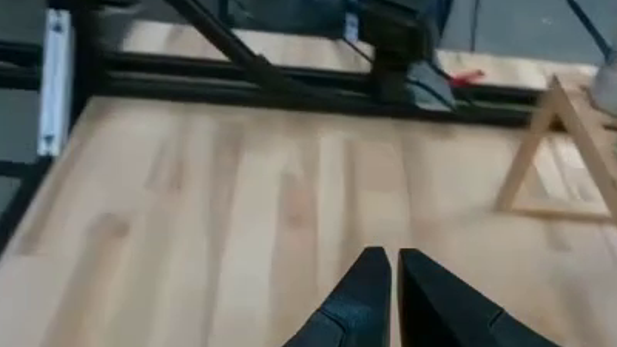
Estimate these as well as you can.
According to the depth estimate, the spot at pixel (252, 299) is 0.43 metres from the camera.
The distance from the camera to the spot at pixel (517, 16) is 2.69 metres.
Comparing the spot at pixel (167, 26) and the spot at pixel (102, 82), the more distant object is the spot at pixel (167, 26).
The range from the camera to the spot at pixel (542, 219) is 0.52 metres.
